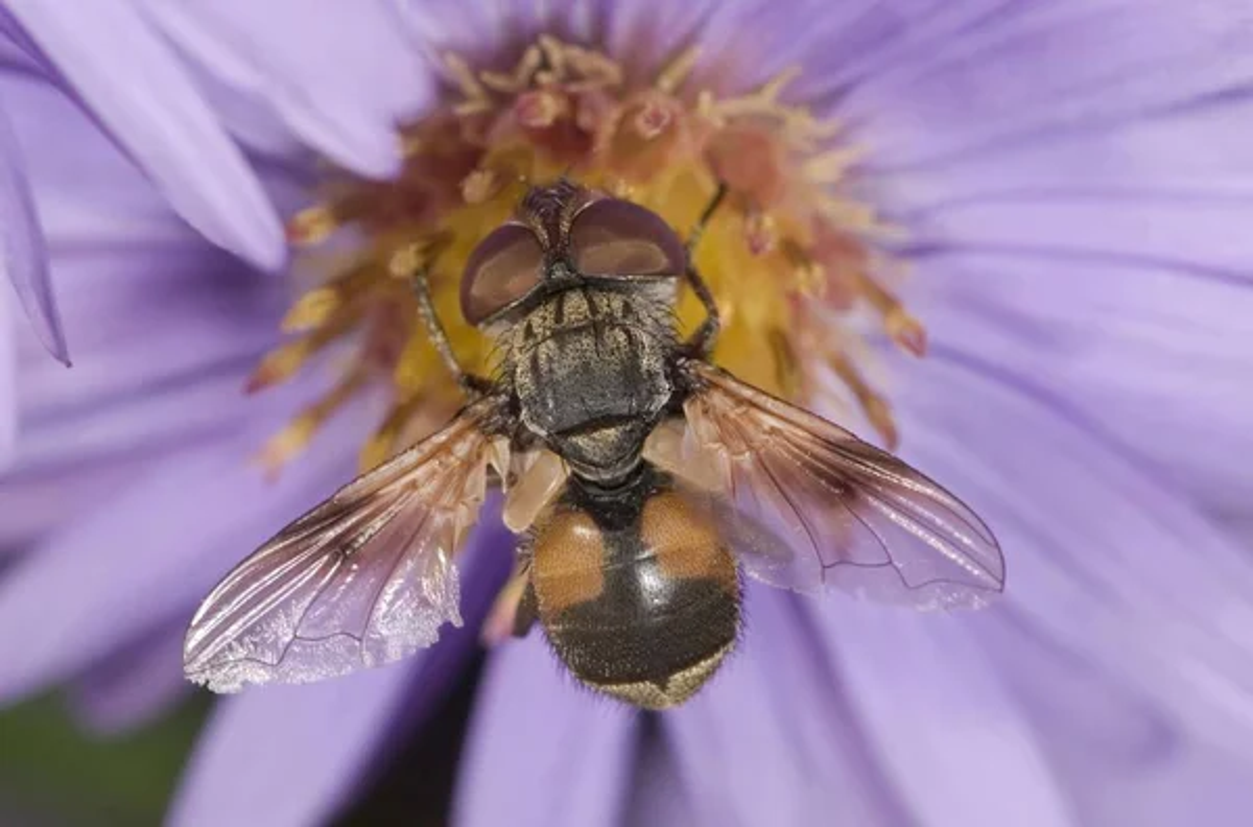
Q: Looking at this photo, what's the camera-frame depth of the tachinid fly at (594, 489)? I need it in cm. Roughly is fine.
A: Depth: 6 cm.
